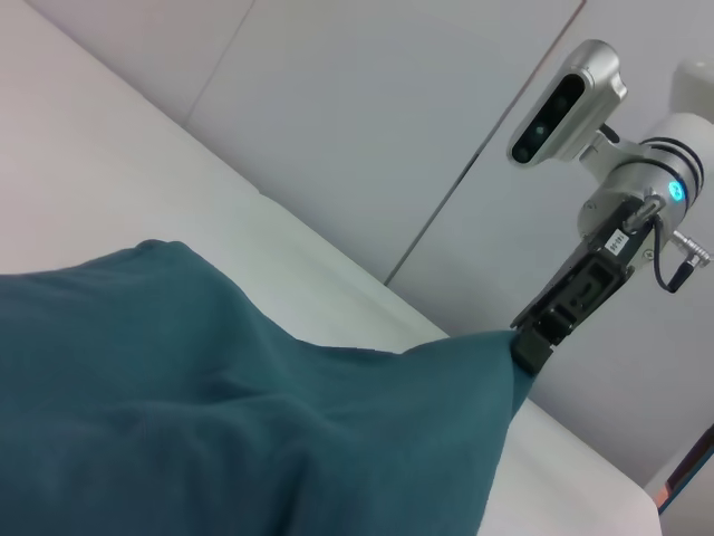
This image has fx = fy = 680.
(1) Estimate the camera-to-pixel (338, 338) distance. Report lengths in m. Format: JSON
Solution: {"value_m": 0.550}
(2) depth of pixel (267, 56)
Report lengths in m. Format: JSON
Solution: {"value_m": 0.928}
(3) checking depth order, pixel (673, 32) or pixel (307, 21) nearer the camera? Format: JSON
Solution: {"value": "pixel (673, 32)"}
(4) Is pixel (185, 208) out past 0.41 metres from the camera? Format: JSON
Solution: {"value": true}
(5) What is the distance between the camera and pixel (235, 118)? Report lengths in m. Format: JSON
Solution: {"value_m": 0.947}
